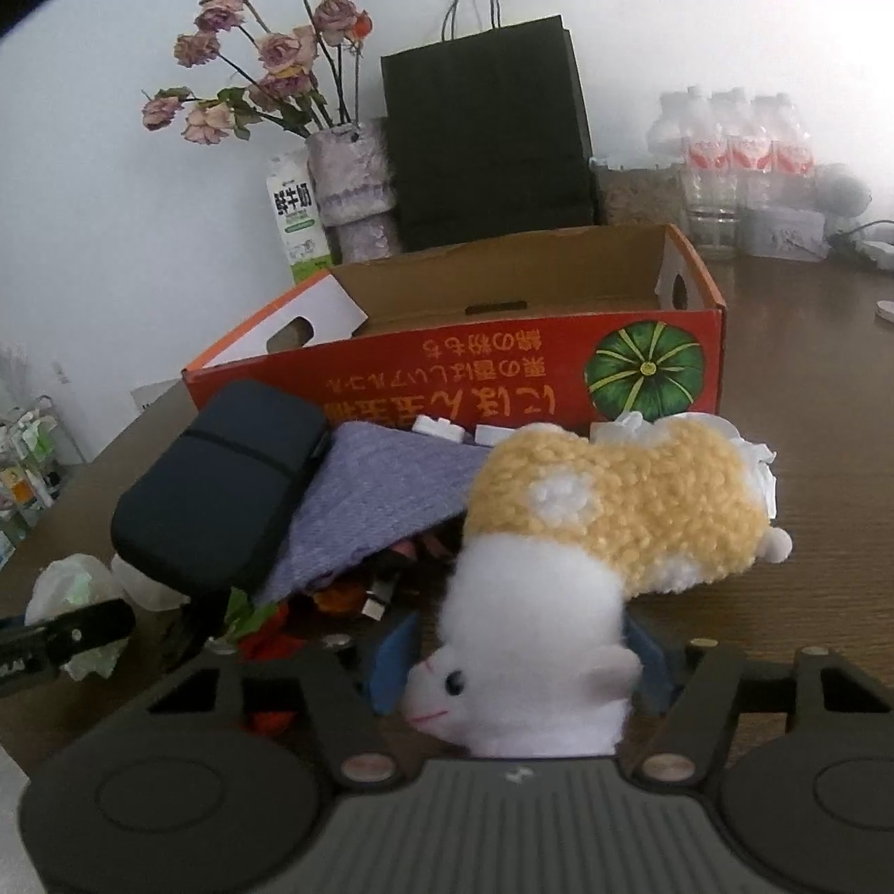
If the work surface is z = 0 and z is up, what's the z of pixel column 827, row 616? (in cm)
0.0 cm
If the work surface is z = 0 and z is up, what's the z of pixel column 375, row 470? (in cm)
3.4 cm
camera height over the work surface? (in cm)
15.8 cm
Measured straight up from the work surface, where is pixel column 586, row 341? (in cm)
6.0 cm
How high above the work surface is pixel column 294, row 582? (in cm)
2.5 cm
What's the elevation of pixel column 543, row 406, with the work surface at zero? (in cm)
2.5 cm
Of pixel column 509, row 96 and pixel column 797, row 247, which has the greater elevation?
Pixel column 509, row 96
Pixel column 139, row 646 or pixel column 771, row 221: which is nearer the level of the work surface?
Pixel column 139, row 646
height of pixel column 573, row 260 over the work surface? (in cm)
4.4 cm
